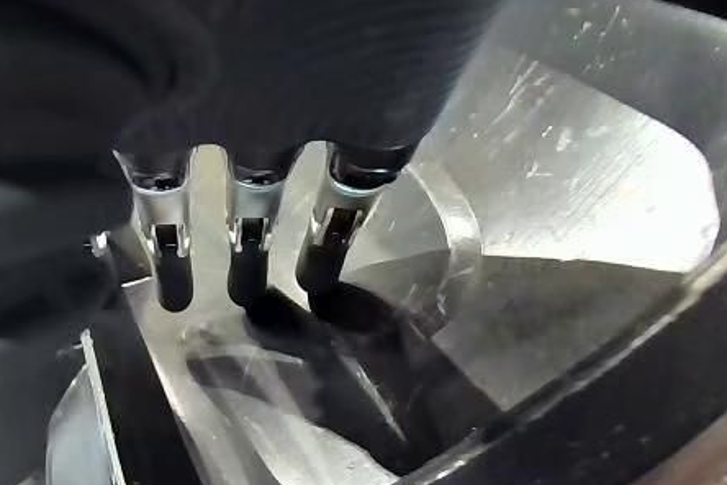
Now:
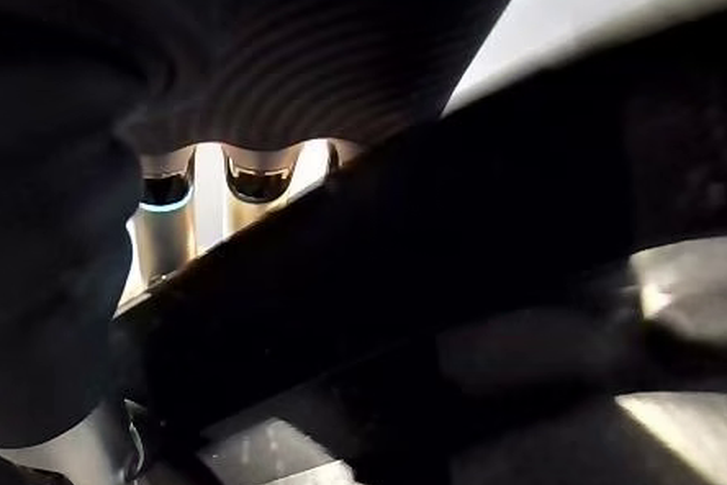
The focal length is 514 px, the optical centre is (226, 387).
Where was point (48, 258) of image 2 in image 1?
on the gripper
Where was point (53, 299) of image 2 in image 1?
on the gripper
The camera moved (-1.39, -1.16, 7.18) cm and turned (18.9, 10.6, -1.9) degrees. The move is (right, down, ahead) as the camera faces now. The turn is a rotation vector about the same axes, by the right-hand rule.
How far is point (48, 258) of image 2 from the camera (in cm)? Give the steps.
Same point in image 1: it moves with the camera, so can't triangulate
Estimated depth ~ 5.6 cm
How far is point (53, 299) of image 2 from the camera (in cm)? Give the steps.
Same point in image 1: it moves with the camera, so can't triangulate
Estimated depth ~ 6.1 cm
